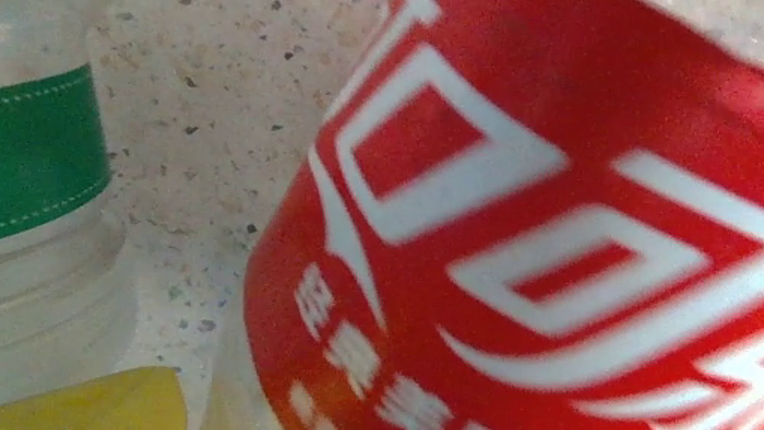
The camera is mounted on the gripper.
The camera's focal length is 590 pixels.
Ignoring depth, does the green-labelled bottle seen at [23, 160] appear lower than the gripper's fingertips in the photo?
no

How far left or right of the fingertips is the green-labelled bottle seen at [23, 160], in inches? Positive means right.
-2.1

